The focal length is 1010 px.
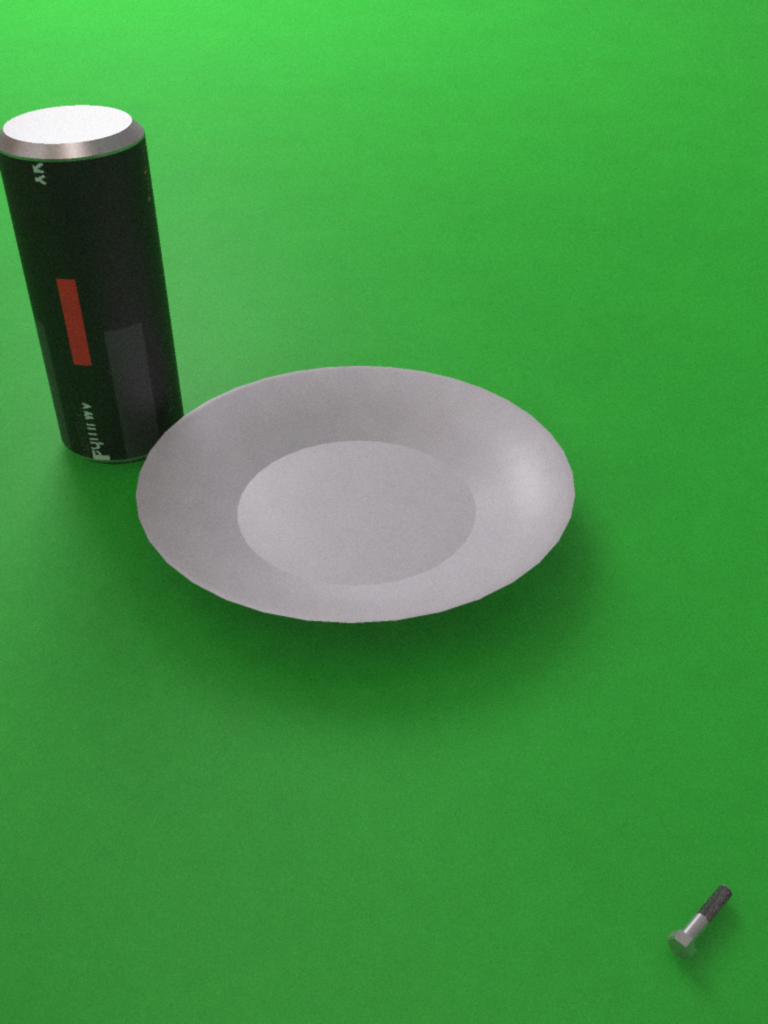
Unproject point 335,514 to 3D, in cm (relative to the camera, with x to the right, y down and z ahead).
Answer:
(-1.9, 0.1, 39.5)

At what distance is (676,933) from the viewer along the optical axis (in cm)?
25.5

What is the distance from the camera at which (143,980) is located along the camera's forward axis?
0.251 meters

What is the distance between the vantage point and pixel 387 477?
0.415 meters

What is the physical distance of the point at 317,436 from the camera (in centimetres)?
43.6

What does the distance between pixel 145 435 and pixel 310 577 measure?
107mm

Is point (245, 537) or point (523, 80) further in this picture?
point (523, 80)

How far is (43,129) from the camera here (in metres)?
0.360

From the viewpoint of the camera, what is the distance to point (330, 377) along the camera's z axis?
1.479 feet

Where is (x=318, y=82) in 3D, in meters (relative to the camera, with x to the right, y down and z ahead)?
(-0.058, -0.383, 0.904)

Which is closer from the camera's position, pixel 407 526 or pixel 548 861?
pixel 548 861

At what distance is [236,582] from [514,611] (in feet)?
0.321

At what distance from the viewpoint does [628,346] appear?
513mm

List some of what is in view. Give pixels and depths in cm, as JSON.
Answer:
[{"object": "can", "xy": [94, 276], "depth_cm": 37.4}]

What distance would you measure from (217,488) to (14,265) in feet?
0.904

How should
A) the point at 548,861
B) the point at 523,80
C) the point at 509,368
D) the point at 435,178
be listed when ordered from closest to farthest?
the point at 548,861, the point at 509,368, the point at 435,178, the point at 523,80

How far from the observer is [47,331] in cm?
39.3
